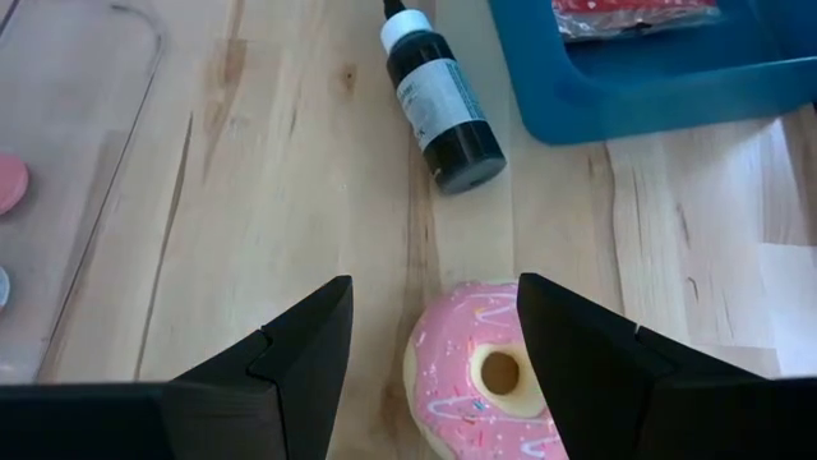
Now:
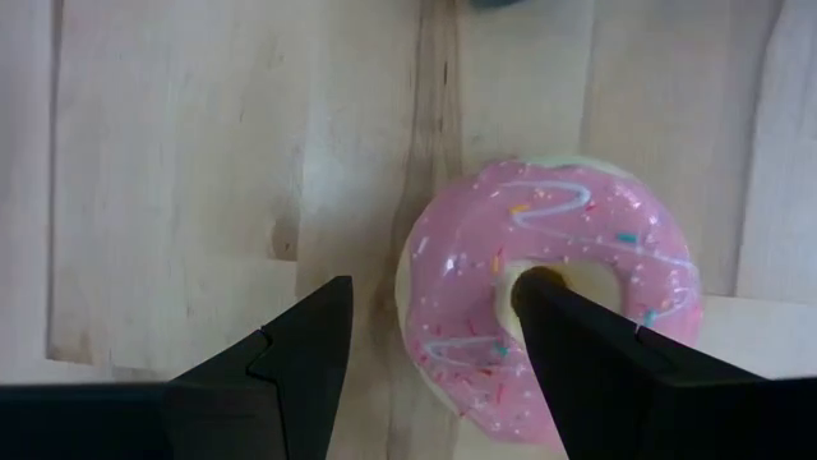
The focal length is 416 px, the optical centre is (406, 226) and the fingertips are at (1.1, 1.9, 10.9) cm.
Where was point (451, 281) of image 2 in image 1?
[442, 359]
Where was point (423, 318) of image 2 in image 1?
[425, 386]
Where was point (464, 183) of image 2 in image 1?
[444, 298]
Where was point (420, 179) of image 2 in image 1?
[414, 299]
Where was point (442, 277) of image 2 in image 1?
[436, 357]
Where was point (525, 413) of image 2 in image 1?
[499, 452]
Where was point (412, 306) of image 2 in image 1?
[418, 379]
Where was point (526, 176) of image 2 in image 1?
[482, 291]
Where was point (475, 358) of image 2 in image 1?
[462, 412]
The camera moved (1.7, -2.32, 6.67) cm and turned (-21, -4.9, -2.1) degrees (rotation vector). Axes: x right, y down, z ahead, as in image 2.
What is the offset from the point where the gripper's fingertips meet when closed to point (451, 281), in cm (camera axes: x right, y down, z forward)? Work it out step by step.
In image 1: (442, 359)
Lens distortion: small
With the camera's turn undone = (442, 359) rotated by (21, 4.9, 2.1) degrees = (474, 205)
Shift in y = 205 − 281 = -76 px
Pixels from centre = 205 − 226 = -21 px
Depth = (focal length × move down − pixels from centre × move ahead) ÷ shift = (416 × (-2.32) − (-21) × 6.67) ÷ (-76) = (-965.12 − (-140.07)) ÷ (-76) = -825.05 ÷ (-76) = 10.9 cm
Right of the camera = (x − centre x) × depth ÷ focal length = (451 − 406) × 10.9 ÷ 416 = 1.2 cm
Down from the camera = (y − centre y) × depth ÷ focal length = (281 − 226) × 10.9 ÷ 416 = 1.4 cm
Offset = (right, down, depth) − fingertips = (1.2, 1.4, 10.9) − (1.1, 1.9, 10.9) = (0.1, -0.5, 0.0) cm
Between the fingers? yes
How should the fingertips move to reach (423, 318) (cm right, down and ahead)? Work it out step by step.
In image 1: (425, 386)
Lens distortion: small
With the camera's turn undone = (425, 386) rotated by (21, 4.9, 2.1) degrees = (456, 228)
Shift in y = 228 − 318 = -90 px
Pixels from centre = 228 − 226 = 2 px
Depth = (focal length × move down − pixels from centre × move ahead) ÷ shift = (416 × (-2.32) − 2 × 6.67) ÷ (-90) = (-965.12 − 13.34) ÷ (-90) = -978.46 ÷ (-90) = 10.9 cm
Right of the camera = (x − centre x) × depth ÷ focal length = (423 − 406) × 10.9 ÷ 416 = 0.4 cm
Down from the camera = (y − centre y) × depth ÷ focal length = (318 − 226) × 10.9 ÷ 416 = 2.4 cm
Offset = (right, down, depth) − fingertips = (0.4, 2.4, 10.9) − (1.1, 1.9, 10.9) = (-0.7, 0.5, 0.0) cm
Between the fingers? yes
